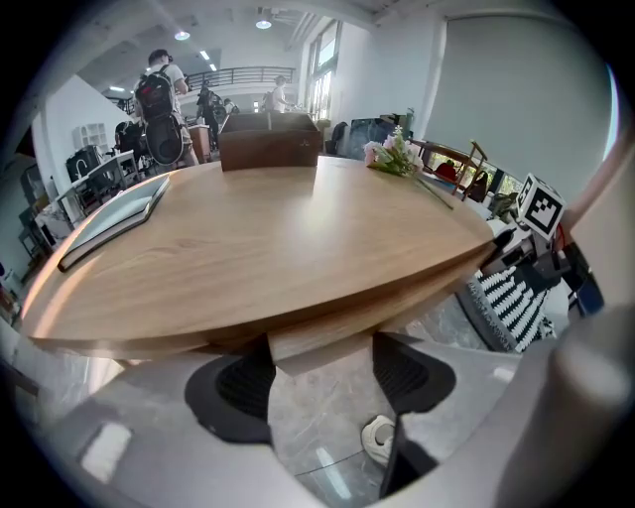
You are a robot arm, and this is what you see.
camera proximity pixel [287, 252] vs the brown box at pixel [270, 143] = pixel [287, 252]
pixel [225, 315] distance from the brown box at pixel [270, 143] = 296 mm
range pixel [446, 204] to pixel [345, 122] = 2827 mm
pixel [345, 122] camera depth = 1997 mm
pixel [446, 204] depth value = 212 mm
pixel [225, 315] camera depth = 52 mm
